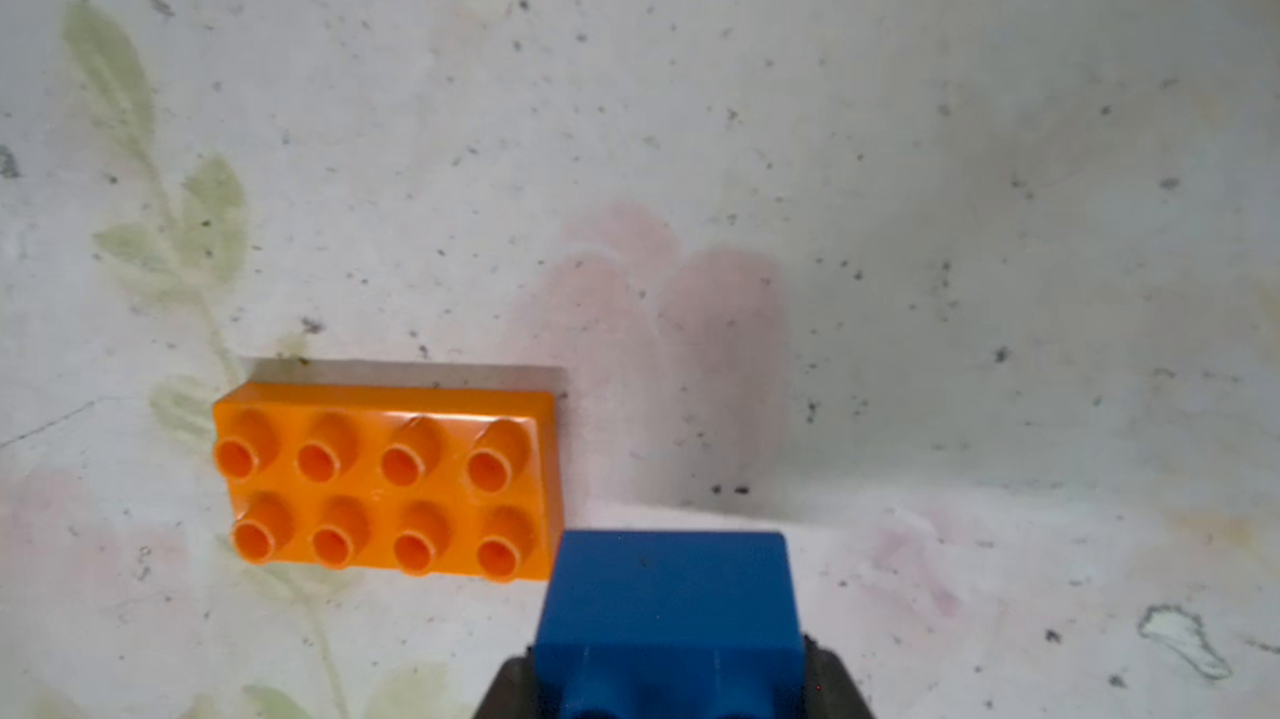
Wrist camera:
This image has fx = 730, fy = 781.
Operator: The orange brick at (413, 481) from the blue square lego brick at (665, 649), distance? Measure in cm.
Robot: 6.2
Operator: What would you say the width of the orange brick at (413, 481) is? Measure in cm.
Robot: 3.3
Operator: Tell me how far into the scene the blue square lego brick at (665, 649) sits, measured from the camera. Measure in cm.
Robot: 8.4
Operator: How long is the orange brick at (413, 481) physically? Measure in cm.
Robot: 6.1
